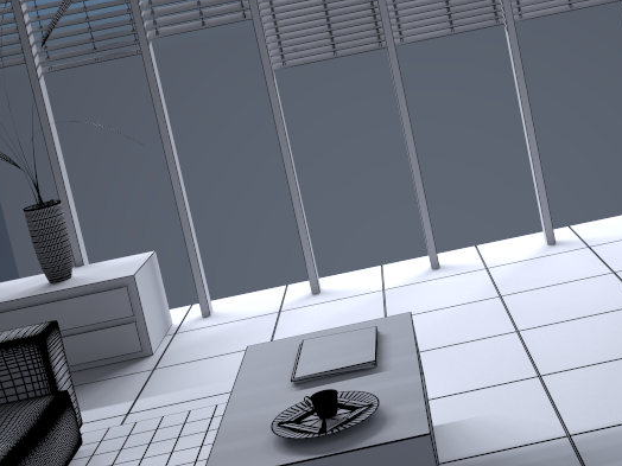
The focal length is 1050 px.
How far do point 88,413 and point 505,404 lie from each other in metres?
2.08

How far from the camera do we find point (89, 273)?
238 inches

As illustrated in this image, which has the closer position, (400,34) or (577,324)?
(577,324)

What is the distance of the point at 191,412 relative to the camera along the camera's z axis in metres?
4.77

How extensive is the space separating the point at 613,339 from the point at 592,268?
1136mm

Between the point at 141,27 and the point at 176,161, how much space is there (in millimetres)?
796

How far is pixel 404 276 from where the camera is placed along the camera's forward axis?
6212 millimetres

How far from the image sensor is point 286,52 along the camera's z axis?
6.13m

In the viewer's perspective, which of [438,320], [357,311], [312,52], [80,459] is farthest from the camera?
[312,52]

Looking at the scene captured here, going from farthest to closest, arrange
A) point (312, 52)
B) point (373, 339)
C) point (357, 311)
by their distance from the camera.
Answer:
point (312, 52), point (357, 311), point (373, 339)

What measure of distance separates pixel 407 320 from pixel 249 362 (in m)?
0.61

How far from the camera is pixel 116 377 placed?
556cm

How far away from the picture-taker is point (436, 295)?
223 inches

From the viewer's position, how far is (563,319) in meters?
4.81

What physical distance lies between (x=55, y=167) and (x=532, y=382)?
10.7 ft

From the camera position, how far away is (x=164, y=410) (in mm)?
4883

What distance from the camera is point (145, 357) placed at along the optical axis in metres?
5.80

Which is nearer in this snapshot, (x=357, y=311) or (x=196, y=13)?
(x=357, y=311)

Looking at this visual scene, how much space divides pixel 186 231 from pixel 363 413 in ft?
10.7

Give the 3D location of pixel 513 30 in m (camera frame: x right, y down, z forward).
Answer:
(1.17, -1.17, 5.92)

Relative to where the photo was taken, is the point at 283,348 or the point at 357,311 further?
the point at 357,311

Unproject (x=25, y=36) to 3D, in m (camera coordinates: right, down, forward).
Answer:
(-1.61, -1.12, 6.07)

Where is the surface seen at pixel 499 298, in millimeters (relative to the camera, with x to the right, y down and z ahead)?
(966, 336, 5360)
